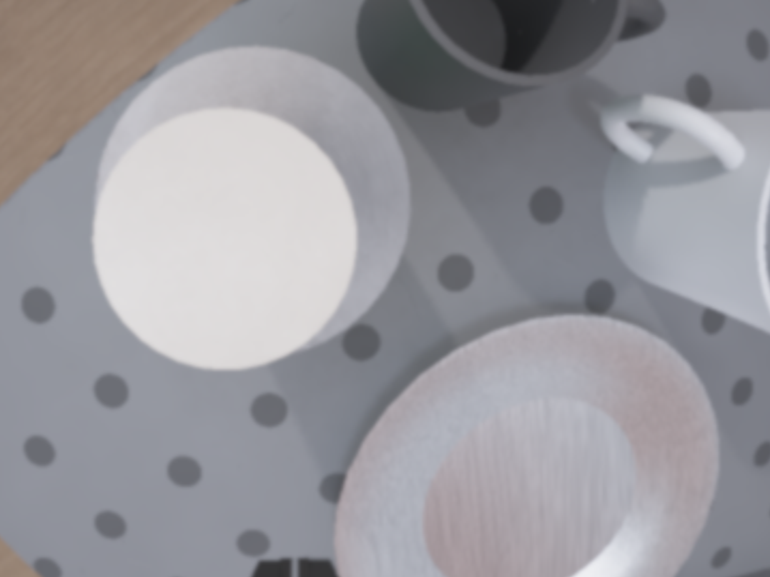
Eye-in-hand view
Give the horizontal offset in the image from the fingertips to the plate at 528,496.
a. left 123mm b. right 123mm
b. right 123mm
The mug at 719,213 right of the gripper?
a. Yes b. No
a. Yes
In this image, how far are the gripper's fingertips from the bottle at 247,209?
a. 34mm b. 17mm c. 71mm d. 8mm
c. 71mm
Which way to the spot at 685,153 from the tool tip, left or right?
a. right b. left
a. right
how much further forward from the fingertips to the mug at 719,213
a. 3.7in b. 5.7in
a. 3.7in
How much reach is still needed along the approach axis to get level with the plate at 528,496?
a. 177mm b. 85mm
a. 177mm
